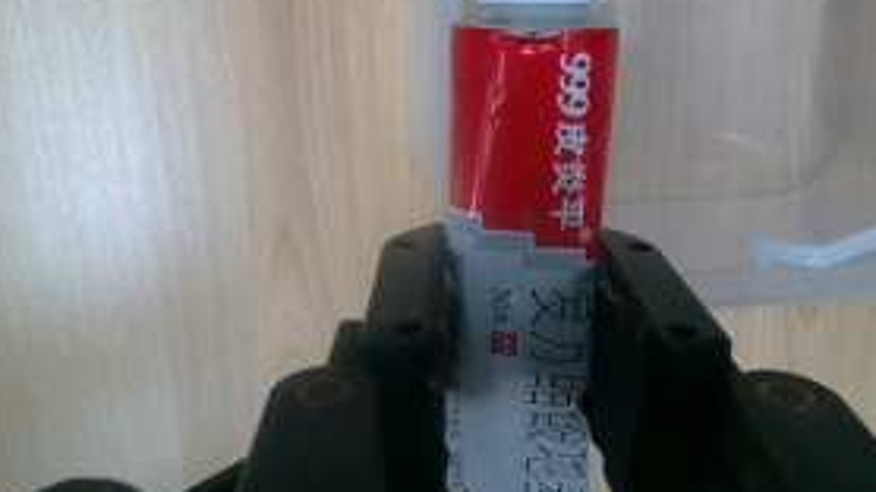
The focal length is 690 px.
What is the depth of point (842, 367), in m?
0.312
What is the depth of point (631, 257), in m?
0.095
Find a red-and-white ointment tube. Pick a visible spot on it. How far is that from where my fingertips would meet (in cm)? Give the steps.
Where the fingertips would meet: pixel (500, 295), depth ≈ 11.2 cm
Red-and-white ointment tube: pixel (534, 42), depth ≈ 8.2 cm
Forward = object depth - fingertip depth = 8.2 - 11.2 = -3.0 cm
Right of the fingertips ≈ 0.2 cm
Down from the fingertips ≈ -3.2 cm
Total distance = sqrt(forward^2 + right^2 + down^2) = sqrt((-3.0)^2 + 0.2^2 + (-3.2)^2) = 4.4 cm
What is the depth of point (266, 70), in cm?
23.7
